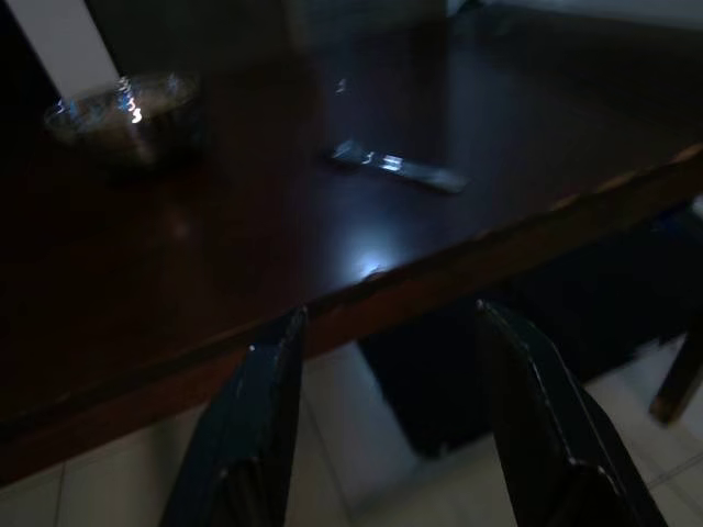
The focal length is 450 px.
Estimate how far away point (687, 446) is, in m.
0.864
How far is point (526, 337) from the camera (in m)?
0.087
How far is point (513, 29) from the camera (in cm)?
82.2
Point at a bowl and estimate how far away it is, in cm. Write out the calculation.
Position in the image: (113, 129)
Edges: (49, 129), (199, 116)
Apparent size = sqrt((199 - 49)**2 + (129 - 116)**2) = 151 px
Real size ~ 15.3 cm
Depth = focal length * real size / apparent size = 450 * 15.3 / 151 = 45.6 cm
